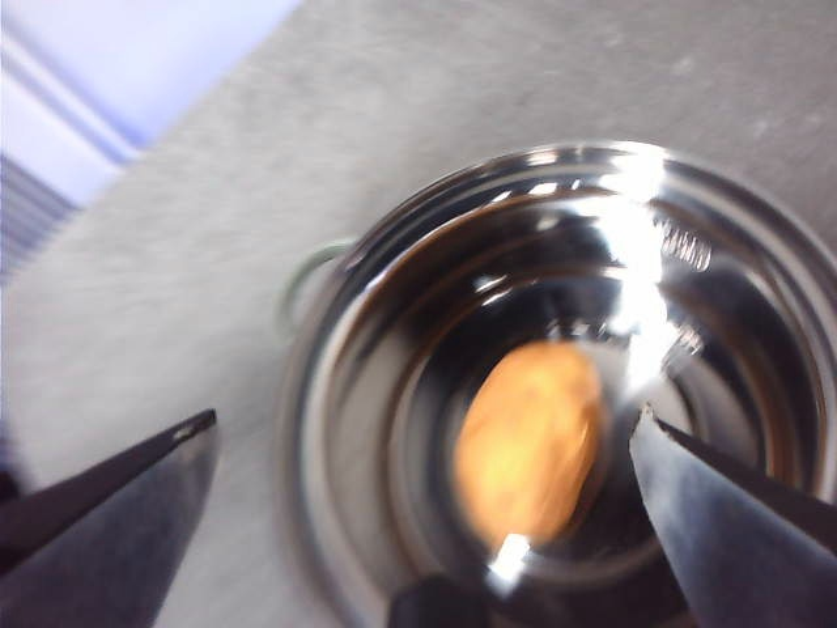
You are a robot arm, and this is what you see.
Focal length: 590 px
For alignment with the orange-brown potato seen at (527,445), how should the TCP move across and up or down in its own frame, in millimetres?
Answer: Right: 43 mm, then down: 73 mm
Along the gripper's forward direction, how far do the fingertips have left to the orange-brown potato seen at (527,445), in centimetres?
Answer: 10.0 cm
